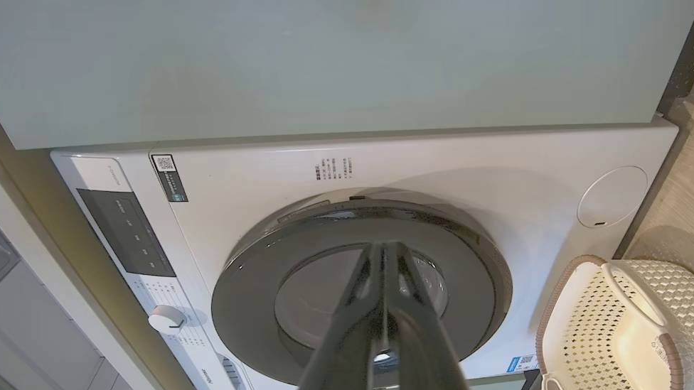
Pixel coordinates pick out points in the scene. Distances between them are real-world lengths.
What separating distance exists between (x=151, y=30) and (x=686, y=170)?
696mm

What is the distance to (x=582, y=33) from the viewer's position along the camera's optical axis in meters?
0.36

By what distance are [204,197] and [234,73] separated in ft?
0.53

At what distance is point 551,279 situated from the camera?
579 millimetres

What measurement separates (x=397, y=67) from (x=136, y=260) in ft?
1.42

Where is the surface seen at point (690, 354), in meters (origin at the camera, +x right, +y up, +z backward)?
(0.373, -0.174, -0.317)

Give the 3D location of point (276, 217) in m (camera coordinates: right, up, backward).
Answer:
(-0.096, -0.033, -0.491)

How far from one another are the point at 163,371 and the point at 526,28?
78.3 centimetres

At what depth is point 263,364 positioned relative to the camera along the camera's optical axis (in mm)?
644

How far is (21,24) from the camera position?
340 millimetres

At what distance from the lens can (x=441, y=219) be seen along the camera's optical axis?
0.43 m

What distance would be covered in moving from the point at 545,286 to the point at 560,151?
283 millimetres

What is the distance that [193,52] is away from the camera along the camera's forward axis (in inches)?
14.50

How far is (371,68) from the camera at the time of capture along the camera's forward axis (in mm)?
380

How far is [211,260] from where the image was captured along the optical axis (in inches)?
20.30

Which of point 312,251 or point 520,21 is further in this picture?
point 312,251

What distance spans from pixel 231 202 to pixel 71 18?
0.777 ft

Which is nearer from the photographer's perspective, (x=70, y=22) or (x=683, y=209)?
(x=70, y=22)

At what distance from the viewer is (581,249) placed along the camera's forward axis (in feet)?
1.77

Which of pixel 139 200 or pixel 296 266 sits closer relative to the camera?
pixel 139 200

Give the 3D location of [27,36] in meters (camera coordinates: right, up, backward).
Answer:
(-0.296, 0.147, -0.345)
